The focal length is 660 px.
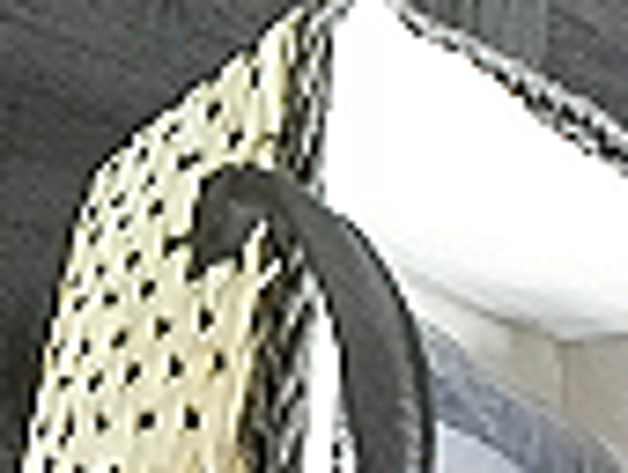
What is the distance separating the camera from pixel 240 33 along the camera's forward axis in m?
0.77

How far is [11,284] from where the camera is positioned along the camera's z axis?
1.936 feet

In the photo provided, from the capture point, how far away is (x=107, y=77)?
664 millimetres

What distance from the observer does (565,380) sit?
47.5cm

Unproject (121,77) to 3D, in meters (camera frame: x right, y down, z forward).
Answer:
(-0.200, -0.166, 0.673)

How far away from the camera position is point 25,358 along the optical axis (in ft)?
1.95

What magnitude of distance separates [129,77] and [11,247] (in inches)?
8.56

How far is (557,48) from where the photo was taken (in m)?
1.17

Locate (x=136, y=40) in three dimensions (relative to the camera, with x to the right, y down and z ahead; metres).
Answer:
(-0.188, -0.207, 0.687)

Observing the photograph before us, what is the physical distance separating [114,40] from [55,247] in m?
0.23

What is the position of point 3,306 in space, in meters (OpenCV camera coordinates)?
(-0.289, 0.065, 0.585)

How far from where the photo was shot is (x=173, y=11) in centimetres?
71.7

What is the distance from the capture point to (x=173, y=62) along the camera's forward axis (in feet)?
2.34

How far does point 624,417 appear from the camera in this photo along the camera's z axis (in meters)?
0.45
